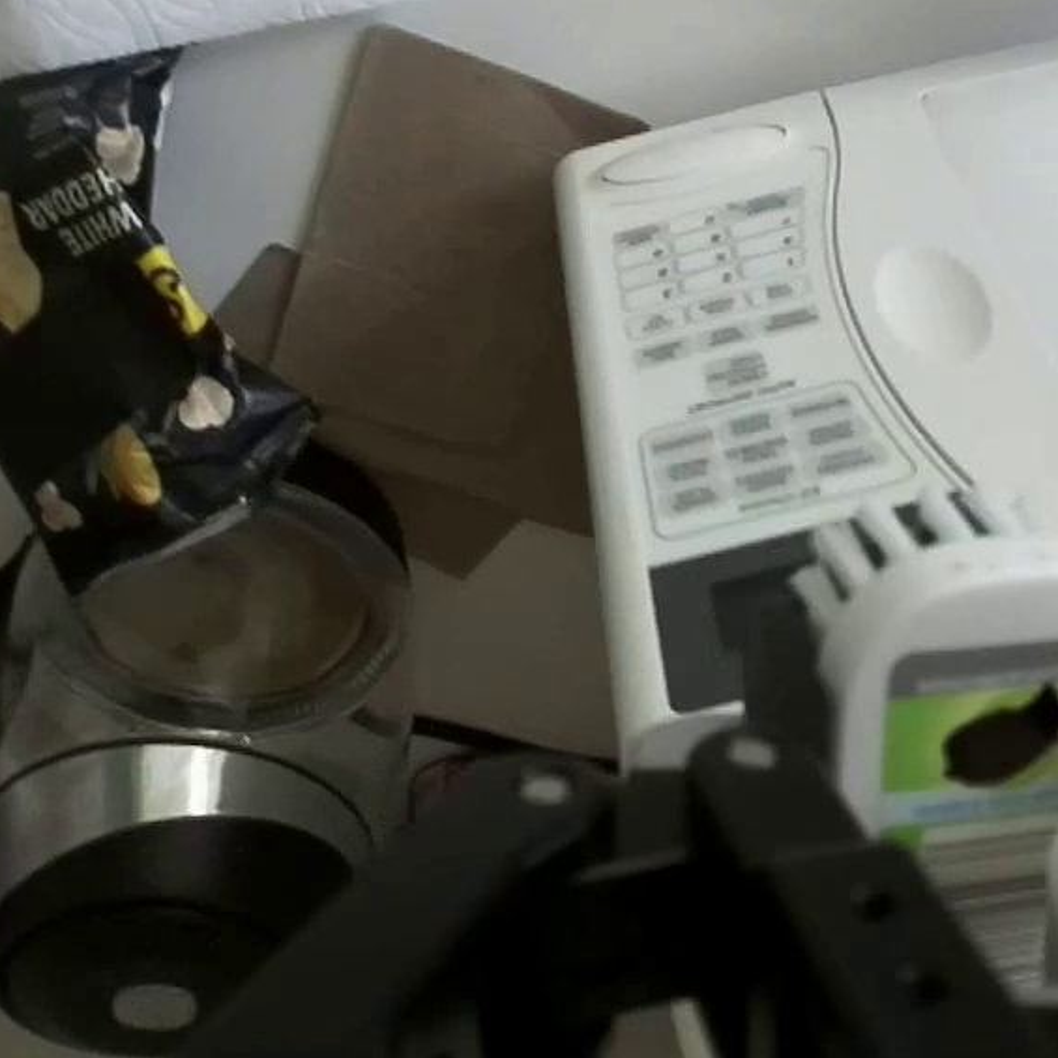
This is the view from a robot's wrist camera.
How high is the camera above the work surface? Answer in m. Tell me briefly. It's 0.477 m up.
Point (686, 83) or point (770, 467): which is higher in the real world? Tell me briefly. It's point (770, 467).
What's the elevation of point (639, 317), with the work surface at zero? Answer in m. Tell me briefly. It's 0.133 m up.
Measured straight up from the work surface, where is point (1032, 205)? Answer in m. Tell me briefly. Its height is 0.124 m.
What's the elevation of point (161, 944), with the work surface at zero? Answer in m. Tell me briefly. It's 0.217 m up.
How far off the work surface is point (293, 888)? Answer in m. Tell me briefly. Its height is 0.201 m.
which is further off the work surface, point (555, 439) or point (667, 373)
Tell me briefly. Point (667, 373) is higher.
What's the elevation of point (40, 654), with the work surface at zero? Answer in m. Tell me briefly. Its height is 0.113 m.
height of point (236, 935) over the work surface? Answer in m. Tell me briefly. It's 0.216 m up.
